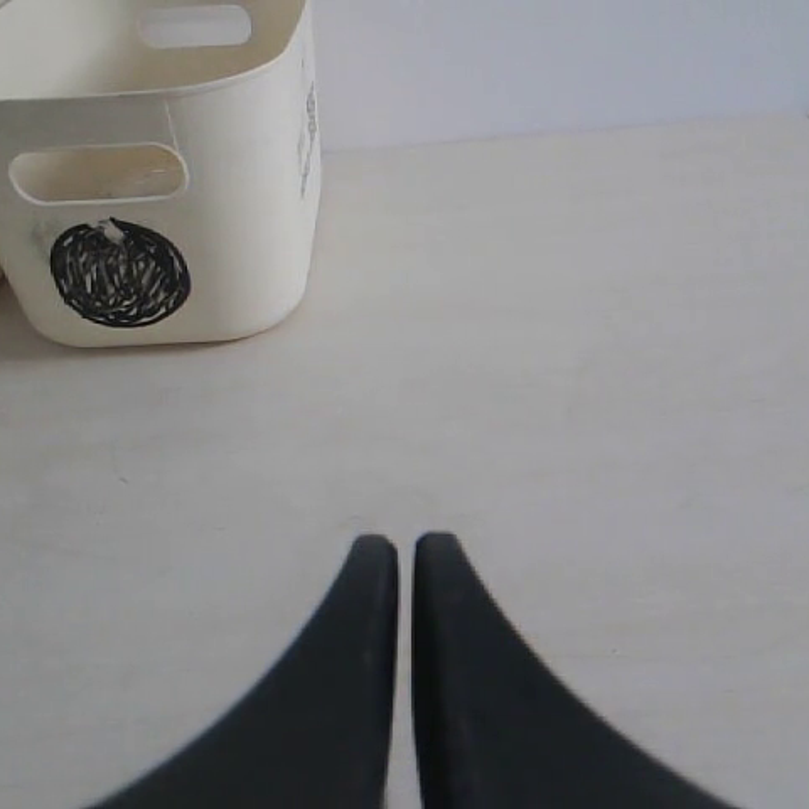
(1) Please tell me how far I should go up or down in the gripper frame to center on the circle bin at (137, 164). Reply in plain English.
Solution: 1.3 centimetres up relative to the gripper axis.
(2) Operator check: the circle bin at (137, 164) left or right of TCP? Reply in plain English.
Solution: Left for the circle bin at (137, 164).
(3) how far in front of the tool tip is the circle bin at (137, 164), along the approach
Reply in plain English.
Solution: Still 40.3 centimetres.
